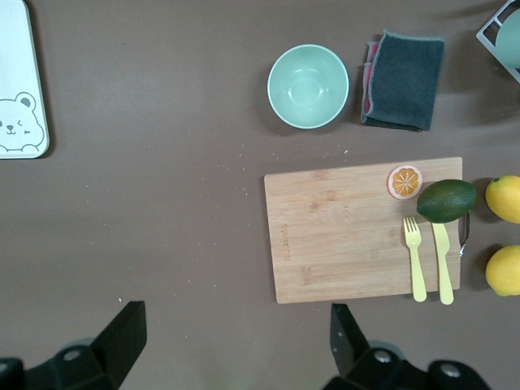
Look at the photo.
Input: how far is the cutting board at (x=336, y=233) away from the gripper tips
A) 591 mm B) 858 mm C) 407 mm
Output: C) 407 mm
